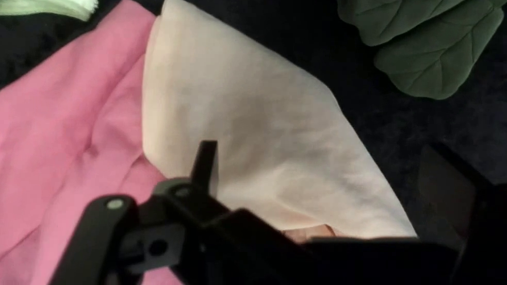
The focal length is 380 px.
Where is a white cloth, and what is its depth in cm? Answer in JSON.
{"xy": [228, 93], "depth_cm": 23.3}
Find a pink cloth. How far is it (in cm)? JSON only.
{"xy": [44, 154], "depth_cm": 23.6}
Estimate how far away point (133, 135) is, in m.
0.229
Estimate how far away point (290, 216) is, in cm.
24.0
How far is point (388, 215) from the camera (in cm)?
24.7
